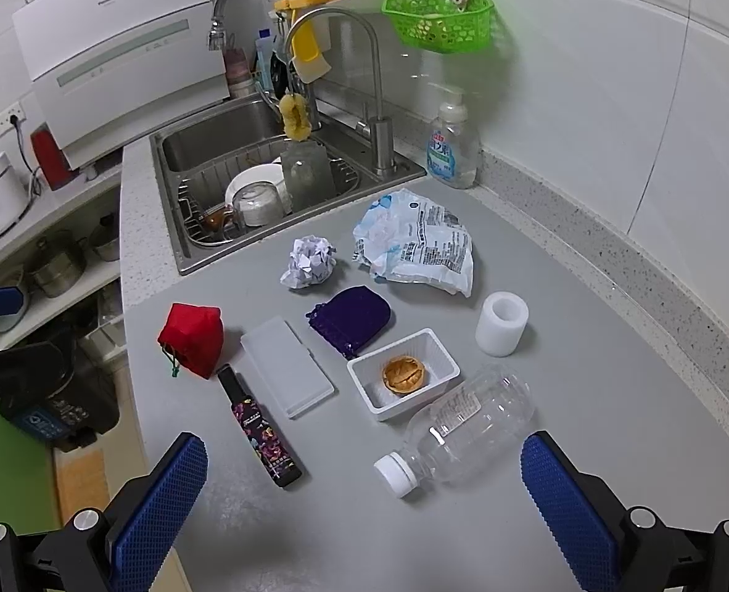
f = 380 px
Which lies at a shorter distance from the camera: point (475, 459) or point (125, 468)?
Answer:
That's point (475, 459).
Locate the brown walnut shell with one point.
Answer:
(403, 374)
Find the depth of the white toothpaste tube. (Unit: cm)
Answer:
I can't find the white toothpaste tube in this picture.
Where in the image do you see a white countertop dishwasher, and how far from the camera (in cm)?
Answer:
(115, 57), 70cm
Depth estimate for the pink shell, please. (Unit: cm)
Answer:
I don't see any pink shell in this image.
